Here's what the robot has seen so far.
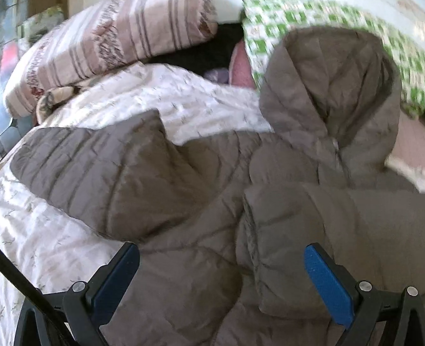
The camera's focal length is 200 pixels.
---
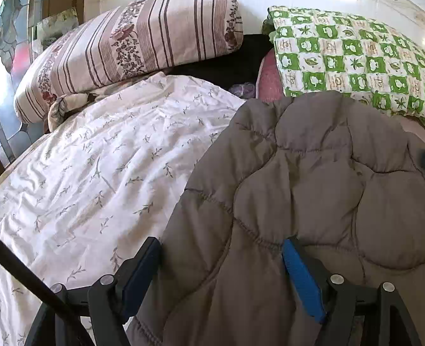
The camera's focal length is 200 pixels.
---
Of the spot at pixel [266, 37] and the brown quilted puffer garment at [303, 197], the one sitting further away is the spot at pixel [266, 37].
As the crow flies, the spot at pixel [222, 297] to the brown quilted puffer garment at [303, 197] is 9 cm.
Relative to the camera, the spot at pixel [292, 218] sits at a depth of 12 cm.
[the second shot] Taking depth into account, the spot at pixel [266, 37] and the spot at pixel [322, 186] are 56 cm apart.
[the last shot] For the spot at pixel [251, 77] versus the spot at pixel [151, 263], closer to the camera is the spot at pixel [151, 263].
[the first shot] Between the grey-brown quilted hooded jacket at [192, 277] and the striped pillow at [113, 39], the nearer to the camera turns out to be the grey-brown quilted hooded jacket.
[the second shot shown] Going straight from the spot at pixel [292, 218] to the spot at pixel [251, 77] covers 44 cm.
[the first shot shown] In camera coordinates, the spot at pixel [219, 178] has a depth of 23 cm.
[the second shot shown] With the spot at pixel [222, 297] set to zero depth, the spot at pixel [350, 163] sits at 5 cm.
